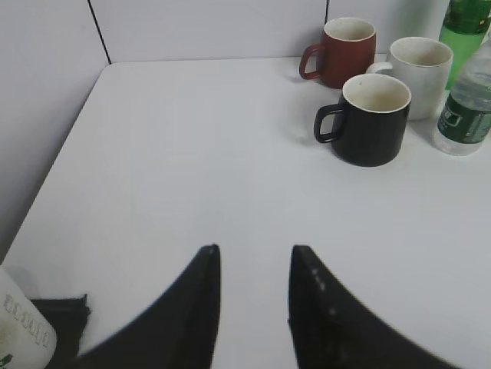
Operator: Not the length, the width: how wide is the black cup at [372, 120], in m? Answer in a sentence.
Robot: For the black cup at [372, 120], the width is 0.103 m.
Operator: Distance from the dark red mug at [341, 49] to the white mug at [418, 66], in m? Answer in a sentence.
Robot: A string stretched from the white mug at [418, 66] to the dark red mug at [341, 49] would measure 0.115 m.
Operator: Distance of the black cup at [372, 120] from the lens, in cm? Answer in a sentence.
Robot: The distance between the lens and the black cup at [372, 120] is 43.7 cm.
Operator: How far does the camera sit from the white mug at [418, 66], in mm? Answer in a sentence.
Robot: From the viewpoint of this photo, the white mug at [418, 66] is 497 mm away.
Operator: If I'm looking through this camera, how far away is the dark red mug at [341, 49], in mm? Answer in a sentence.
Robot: From the lens, the dark red mug at [341, 49] is about 564 mm away.
